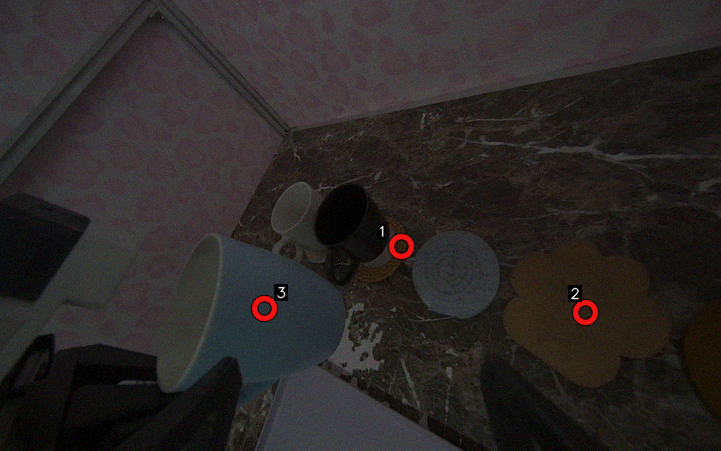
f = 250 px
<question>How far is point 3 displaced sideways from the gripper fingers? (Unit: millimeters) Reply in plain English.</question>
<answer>The lateral move that lines the hand up with point 3 is 51 mm to the left.</answer>
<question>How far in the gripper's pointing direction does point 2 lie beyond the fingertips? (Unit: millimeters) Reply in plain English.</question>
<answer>The approach depth from the fingertips to point 2 is about 112 mm.</answer>
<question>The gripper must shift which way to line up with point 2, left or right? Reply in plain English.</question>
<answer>Horizontally, point 2 is offset from the gripper to the right.</answer>
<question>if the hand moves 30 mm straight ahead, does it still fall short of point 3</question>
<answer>yes</answer>
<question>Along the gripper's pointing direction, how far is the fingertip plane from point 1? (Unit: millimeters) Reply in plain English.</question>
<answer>For the fingertips to be even with point 1, the arm must advance 265 mm.</answer>
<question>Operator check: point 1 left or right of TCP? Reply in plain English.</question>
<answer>To grasp point 1, the jaws have to slide right.</answer>
